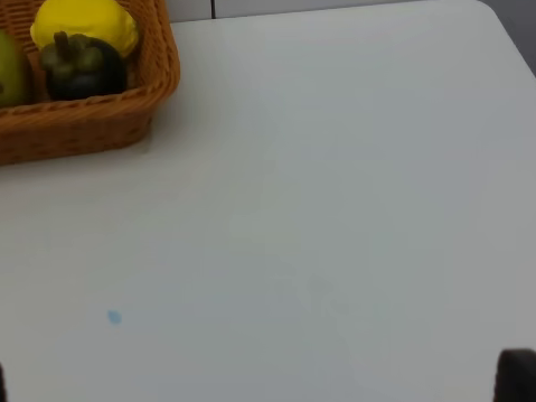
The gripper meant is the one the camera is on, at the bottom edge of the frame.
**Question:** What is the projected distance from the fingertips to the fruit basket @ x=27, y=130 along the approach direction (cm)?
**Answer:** Approx. 38.2 cm.

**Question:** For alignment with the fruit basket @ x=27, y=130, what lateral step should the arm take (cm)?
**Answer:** Just about 15.0 cm to the left.

